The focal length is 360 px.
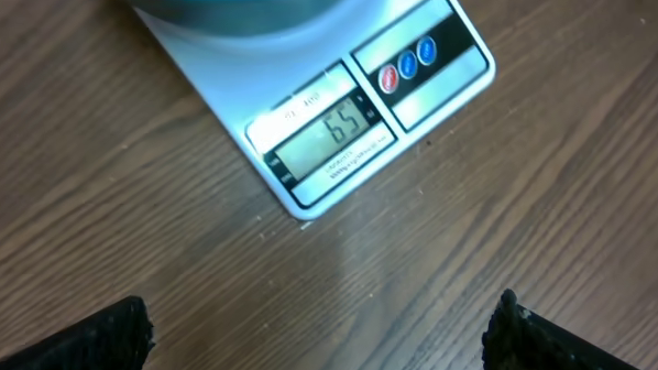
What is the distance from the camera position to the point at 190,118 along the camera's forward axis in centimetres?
21.0

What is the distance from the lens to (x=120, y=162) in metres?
0.204

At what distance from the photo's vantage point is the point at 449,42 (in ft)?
0.688

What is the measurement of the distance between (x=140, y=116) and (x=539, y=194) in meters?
0.249

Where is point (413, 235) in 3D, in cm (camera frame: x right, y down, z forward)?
(5.1, 3.0, 21.7)

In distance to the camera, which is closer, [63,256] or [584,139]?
[63,256]

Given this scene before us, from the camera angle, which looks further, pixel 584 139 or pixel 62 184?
pixel 584 139

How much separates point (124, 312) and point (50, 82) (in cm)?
18.8

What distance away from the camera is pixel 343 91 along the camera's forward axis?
200 millimetres

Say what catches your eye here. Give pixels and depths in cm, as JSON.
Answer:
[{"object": "scale", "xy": [413, 58], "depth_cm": 20.6}]

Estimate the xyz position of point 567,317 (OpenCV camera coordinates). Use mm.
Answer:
(149, 83, 222)

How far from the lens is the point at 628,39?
0.242m

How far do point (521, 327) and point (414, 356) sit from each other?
0.144m

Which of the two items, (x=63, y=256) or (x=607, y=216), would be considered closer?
(x=63, y=256)

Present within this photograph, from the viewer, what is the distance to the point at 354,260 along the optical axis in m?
0.212

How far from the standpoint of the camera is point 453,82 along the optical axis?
0.691 feet

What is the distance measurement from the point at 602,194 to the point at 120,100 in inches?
12.02

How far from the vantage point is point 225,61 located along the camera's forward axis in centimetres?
19.3
